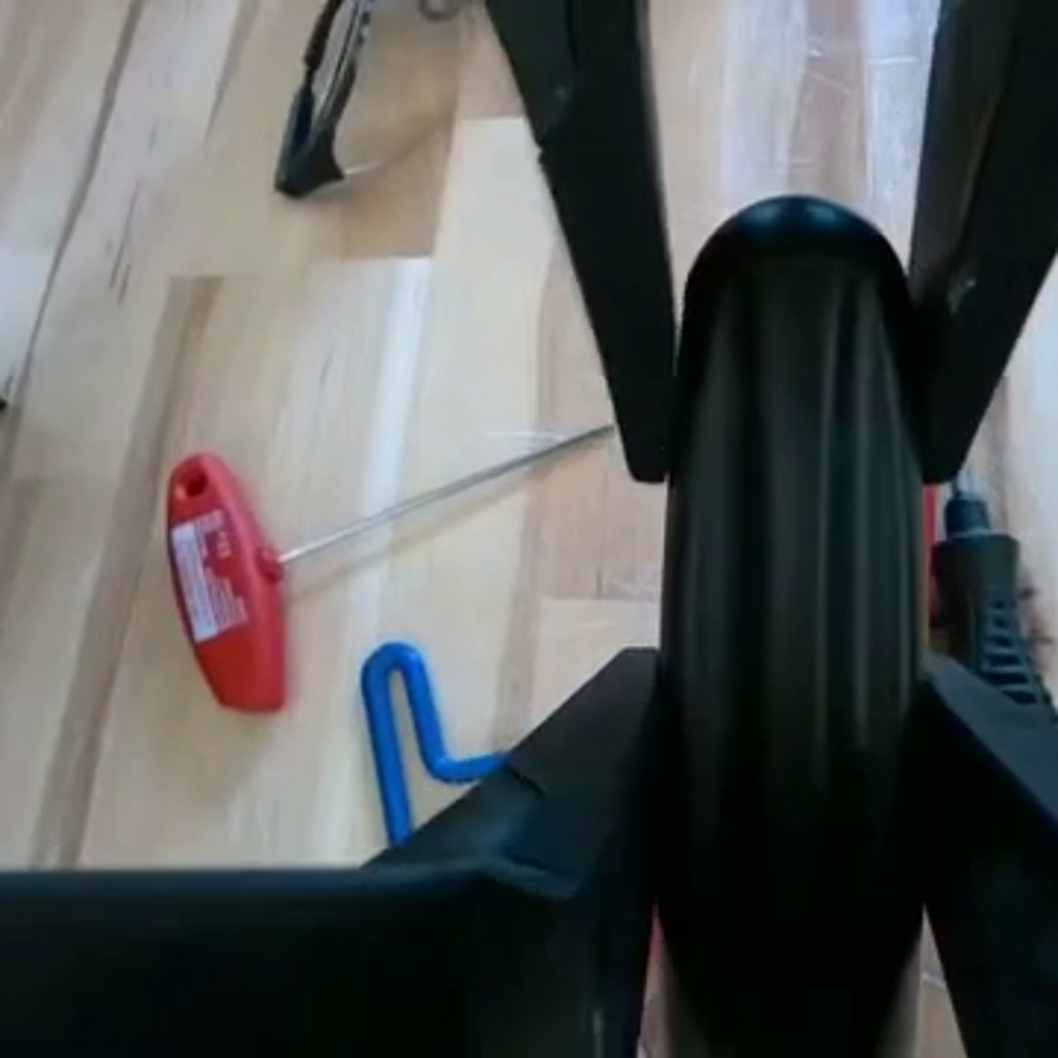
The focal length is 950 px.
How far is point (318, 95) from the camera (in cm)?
31.3
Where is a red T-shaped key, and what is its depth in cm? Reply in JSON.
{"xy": [227, 574], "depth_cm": 25.0}
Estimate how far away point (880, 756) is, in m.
0.088
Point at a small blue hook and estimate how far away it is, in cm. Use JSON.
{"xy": [386, 739], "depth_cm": 24.2}
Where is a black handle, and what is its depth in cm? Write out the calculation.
Location: (709, 794)
Endpoints: (662, 627), (924, 627)
Span in pixels = 924 - 662 = 262 px
Physical span ≈ 2.6 cm
Depth = focal length * physical span / span in pixels = 950 * 2.6 / 262 = 9.4 cm
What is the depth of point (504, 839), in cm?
6.5
